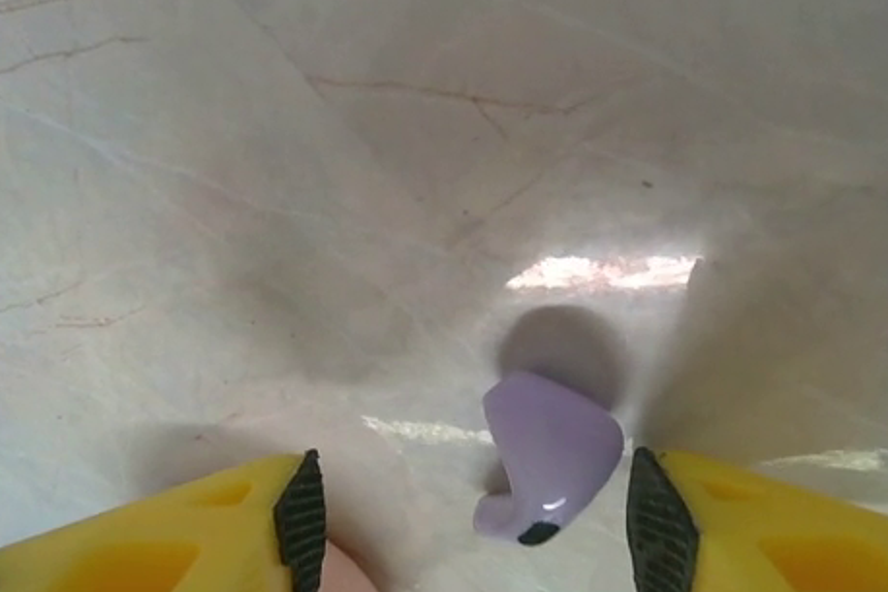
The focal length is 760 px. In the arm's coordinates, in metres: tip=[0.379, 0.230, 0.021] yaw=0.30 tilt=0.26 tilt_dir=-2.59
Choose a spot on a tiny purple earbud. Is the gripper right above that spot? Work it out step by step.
Tiny purple earbud: pixel (559, 443)
Spot straight below the gripper: (490, 438)
Gap right in the picture: about 0.010 m
Gap up in the picture: about 0.011 m
Picture right, in the arm's axes = (cos(yaw), sin(yaw)) = (cos(0.30), sin(0.30)) = (0.955, 0.296)
Picture up, in the arm's axes = (-sin(yaw), cos(yaw)) = (-0.296, 0.955)
Move = gap right * picture right + gap up * picture up = 0.010 * (0.955, 0.296) + 0.011 * (-0.296, 0.955) = (0.006, 0.013) m
Goal = tip + move = (0.379, 0.230) + (0.006, 0.013) = (0.385, 0.243) m
Distance to move = sqrt(0.006^2 + 0.013^2) = 0.014 m
Lined up (within 0.02 m)? 0.014 < 0.02, so yes
